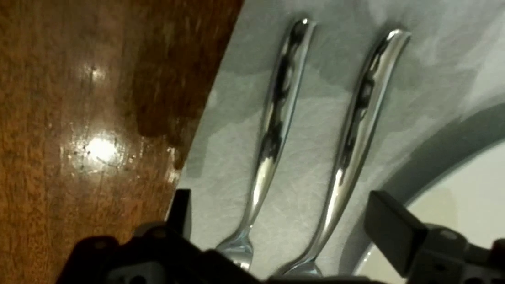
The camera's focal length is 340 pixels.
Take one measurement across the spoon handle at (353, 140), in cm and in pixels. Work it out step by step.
Physical span ≈ 13.9 cm
Endpoints: (310, 260), (394, 28)
Span in the image = √((394 − 310)² + (260 − 28)²) = 247 px
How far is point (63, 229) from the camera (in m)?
0.185
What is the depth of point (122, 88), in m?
0.153
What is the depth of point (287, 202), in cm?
19.5
